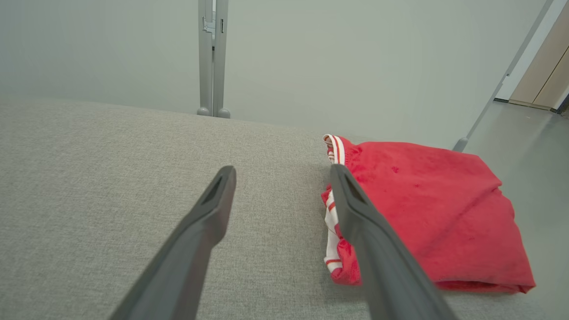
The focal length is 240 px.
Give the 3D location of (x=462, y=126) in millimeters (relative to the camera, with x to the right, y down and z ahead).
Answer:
(671, -125, 918)

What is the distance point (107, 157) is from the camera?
0.274 metres

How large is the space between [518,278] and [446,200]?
3.86 inches

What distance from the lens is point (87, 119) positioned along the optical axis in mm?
336

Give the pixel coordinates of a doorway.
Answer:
[547,90]

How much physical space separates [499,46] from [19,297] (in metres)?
1.102

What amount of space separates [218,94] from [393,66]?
526 millimetres

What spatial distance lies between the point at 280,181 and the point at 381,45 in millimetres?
571

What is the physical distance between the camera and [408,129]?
88.7 cm

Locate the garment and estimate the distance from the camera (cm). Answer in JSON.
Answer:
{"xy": [430, 212], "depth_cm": 22.2}

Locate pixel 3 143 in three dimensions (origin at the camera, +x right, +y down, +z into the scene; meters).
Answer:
(-0.344, -0.020, 0.259)

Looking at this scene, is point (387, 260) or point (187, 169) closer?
point (387, 260)

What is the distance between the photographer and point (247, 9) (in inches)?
22.31

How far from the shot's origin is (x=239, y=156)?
0.329 m

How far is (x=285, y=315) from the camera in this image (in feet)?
0.610

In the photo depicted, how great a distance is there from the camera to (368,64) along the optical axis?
695 mm

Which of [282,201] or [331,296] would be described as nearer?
[331,296]

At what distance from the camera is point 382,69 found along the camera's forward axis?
2.338ft

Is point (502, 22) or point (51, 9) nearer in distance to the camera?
point (51, 9)
